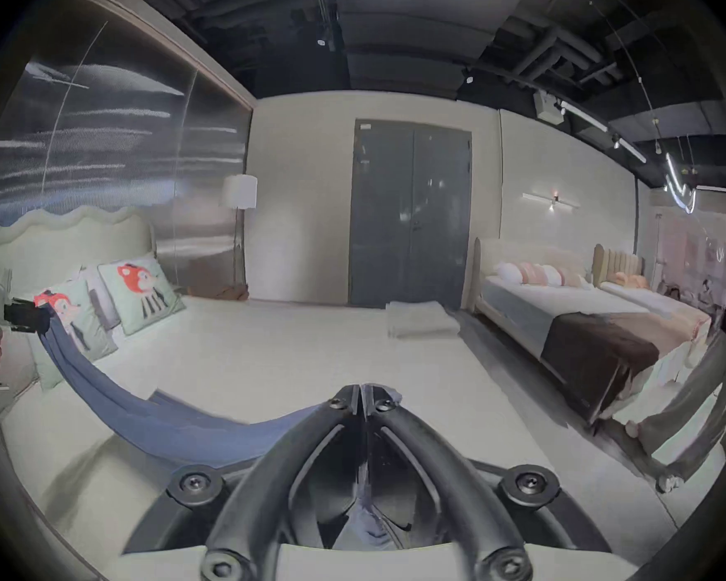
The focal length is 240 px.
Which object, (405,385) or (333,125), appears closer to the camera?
(405,385)

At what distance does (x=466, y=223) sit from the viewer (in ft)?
8.567

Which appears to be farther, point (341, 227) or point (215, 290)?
point (341, 227)

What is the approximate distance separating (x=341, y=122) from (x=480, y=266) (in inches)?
94.79

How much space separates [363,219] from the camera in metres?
2.659

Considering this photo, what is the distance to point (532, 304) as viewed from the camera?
1.542 metres

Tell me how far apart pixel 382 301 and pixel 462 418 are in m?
2.414

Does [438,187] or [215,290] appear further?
[438,187]

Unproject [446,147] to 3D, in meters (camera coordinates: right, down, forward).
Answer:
(1.010, -1.728, 2.394)

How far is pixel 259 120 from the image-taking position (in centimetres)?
236.2

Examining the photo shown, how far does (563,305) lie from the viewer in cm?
139.9

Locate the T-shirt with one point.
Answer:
(161, 425)

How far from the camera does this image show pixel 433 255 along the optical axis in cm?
273.3

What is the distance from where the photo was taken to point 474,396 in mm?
571

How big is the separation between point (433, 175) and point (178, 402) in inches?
115.87

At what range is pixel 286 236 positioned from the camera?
2720 mm

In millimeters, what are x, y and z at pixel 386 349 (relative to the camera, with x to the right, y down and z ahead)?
(87, 216, 843)

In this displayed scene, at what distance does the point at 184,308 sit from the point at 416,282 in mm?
2413
